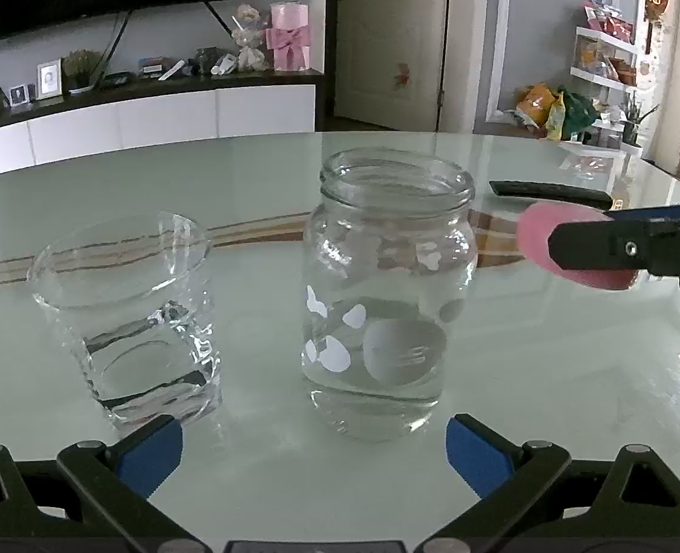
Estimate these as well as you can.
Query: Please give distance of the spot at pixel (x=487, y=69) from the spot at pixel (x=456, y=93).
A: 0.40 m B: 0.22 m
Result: B
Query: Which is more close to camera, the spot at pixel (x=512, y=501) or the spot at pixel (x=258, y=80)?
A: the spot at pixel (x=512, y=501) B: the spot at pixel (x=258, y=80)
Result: A
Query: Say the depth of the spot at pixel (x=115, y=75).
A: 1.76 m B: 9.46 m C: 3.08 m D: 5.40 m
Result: A
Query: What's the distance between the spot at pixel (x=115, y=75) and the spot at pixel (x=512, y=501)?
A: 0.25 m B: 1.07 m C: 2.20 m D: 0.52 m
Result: C
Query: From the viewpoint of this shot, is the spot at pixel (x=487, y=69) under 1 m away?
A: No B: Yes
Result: A
